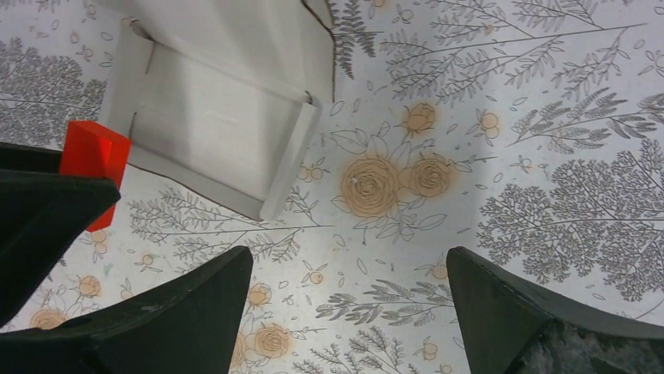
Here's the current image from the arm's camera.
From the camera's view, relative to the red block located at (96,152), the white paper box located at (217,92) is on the right.
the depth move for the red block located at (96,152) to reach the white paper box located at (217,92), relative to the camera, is farther
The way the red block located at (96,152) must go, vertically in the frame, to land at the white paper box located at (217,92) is up.
